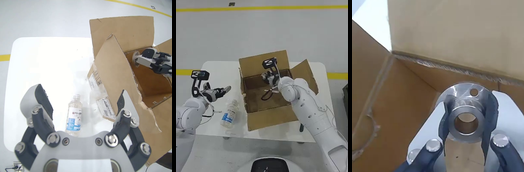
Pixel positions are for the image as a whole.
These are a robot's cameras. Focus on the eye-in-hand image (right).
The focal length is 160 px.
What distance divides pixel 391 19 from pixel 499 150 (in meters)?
0.19

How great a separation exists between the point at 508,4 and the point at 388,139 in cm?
24.4

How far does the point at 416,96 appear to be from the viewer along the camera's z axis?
28.4 cm

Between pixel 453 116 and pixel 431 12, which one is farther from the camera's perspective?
pixel 431 12

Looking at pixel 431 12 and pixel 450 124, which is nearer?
pixel 450 124

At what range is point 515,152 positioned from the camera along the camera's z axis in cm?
7.1

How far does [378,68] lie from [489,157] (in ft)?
0.59

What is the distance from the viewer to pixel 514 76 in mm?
147

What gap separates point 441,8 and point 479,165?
0.859ft

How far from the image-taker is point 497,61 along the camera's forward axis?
152mm

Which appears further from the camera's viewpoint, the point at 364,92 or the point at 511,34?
the point at 364,92

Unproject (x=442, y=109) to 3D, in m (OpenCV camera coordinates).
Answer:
(0.003, 0.017, 0.119)

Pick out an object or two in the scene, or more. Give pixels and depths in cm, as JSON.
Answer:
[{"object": "shiny flanged metal bushing", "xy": [461, 93], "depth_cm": 12.8}]

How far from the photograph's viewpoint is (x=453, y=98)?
12.9 cm

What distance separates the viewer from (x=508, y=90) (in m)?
0.17

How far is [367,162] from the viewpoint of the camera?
242 millimetres

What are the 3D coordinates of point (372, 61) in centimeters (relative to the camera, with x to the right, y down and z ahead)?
(-7.5, -2.8, 20.6)

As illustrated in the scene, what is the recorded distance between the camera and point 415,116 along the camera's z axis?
0.985ft
